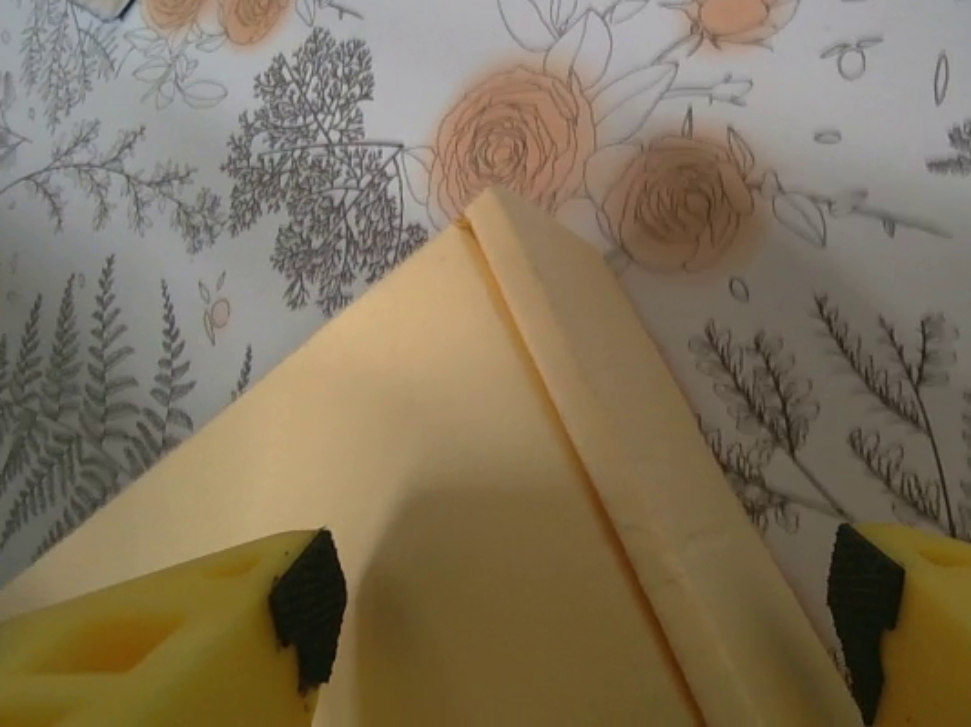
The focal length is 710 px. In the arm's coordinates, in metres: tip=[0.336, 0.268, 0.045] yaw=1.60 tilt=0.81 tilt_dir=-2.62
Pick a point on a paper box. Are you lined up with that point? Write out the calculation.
Paper box: pixel (556, 562)
Where the gripper would land if lowered vertically: (588, 560)
Offset right in the image ≈ 0.001 m
Offset up in the image ≈ 0.001 m
Image right, in the arm's axes = (cos(yaw), sin(yaw)) = (cos(1.60), sin(1.60)) = (-0.029, 1.000)
Image up, in the arm's axes = (-sin(yaw), cos(yaw)) = (-1.000, -0.029)
Move = offset right × image right + offset up × image up = 0.001 × (-0.029, 1.000) + 0.001 × (-1.000, -0.029) = (-0.001, 0.001) m
Goal = tip + move = (0.336, 0.268) + (-0.001, 0.001) = (0.335, 0.269) m
Distance to move = √((-0.001)² + 0.001²) = 0.001 m
Lined up (within 0.02 m)? 0.001 < 0.02, so yes
